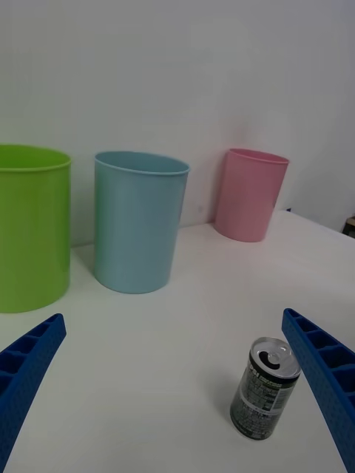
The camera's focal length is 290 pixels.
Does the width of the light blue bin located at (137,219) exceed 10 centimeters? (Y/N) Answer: Y
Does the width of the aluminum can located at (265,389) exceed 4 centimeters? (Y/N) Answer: Y
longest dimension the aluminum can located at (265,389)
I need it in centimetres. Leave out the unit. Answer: 11.2
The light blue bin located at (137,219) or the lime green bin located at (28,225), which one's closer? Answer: lime green bin
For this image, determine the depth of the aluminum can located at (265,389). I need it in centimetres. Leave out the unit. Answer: 28.3
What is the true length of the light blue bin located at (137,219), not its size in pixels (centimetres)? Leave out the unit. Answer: 27.0
